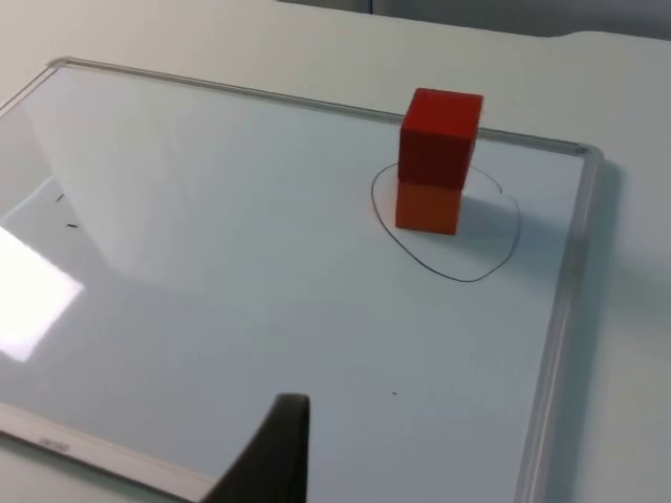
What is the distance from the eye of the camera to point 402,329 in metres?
0.452

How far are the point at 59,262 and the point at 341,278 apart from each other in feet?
0.750

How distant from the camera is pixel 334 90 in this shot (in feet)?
2.171

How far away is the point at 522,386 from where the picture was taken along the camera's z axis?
0.418 m

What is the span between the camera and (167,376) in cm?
43.8

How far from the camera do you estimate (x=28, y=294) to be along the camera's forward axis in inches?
19.56

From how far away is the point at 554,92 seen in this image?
636mm

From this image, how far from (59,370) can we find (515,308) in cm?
32.4

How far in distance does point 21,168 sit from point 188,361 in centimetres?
29.4

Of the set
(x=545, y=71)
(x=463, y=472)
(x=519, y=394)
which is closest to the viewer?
(x=463, y=472)

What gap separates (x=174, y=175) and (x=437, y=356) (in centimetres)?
29.8

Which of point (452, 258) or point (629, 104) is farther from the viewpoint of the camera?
point (629, 104)

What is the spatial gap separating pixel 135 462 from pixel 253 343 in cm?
10.8

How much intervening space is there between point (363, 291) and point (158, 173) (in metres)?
0.236

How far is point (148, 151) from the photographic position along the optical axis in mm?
608

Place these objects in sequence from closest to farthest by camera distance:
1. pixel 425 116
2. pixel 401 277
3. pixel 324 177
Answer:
1. pixel 425 116
2. pixel 401 277
3. pixel 324 177

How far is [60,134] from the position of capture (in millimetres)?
636

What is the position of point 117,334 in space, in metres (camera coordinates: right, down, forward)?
(-0.156, 0.047, 0.464)

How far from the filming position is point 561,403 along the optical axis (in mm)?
411

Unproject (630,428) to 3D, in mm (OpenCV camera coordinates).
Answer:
(182, 98, 398)

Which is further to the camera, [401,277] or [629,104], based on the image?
[629,104]

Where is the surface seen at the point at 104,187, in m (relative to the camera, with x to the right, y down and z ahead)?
(-0.206, -0.075, 0.577)

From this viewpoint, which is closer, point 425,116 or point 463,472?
point 463,472
